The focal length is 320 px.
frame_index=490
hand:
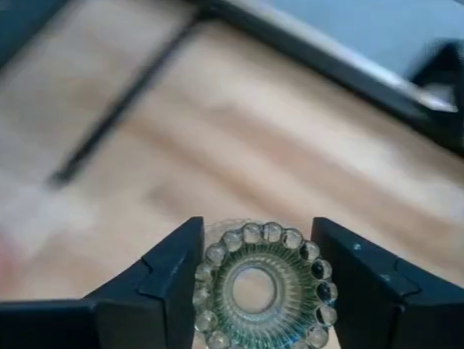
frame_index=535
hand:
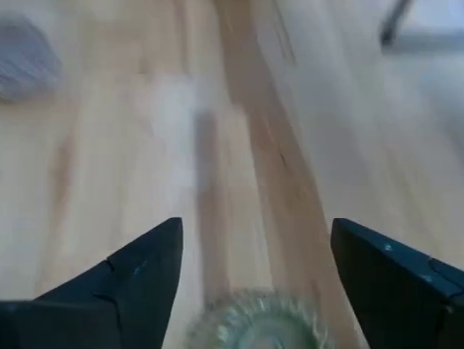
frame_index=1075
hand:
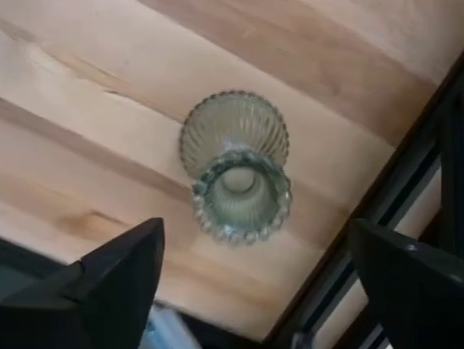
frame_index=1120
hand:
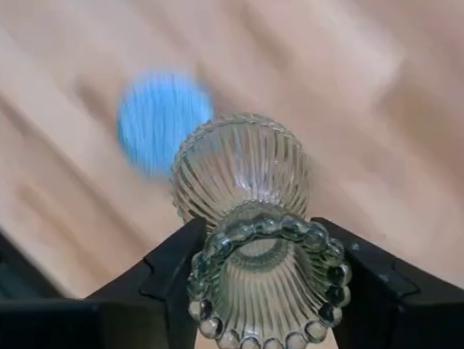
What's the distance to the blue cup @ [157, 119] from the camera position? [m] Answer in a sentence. It's 0.193 metres away.
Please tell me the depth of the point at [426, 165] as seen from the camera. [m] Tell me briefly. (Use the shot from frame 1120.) Depth: 0.215 metres.
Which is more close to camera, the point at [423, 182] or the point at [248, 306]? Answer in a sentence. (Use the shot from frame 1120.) It's the point at [248, 306].
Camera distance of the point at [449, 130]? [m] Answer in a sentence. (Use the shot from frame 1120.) That's 0.210 metres.
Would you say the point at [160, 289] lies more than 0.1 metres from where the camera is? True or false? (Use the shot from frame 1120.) false
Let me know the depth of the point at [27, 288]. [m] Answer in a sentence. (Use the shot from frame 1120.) It's roughly 0.281 metres from the lens.
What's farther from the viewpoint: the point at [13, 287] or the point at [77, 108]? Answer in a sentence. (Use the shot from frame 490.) The point at [77, 108] is deeper.
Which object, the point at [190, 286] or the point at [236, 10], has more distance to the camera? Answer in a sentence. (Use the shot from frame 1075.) That's the point at [190, 286].
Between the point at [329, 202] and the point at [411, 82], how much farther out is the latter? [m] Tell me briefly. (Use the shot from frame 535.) About 0.069 metres further away.
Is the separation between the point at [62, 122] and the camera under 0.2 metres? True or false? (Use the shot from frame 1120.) false
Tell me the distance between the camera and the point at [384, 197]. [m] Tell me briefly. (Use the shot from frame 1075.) Around 0.201 metres.
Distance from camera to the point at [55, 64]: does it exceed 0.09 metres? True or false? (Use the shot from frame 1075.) true
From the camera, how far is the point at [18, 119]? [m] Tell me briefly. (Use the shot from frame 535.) 0.253 metres, roughly.
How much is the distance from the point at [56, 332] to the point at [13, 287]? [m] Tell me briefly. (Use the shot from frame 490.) roughly 0.271 metres
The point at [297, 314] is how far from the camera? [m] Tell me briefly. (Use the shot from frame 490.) Looks like 0.094 metres.
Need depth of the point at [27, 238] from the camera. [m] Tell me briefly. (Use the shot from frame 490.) Depth: 0.261 metres.
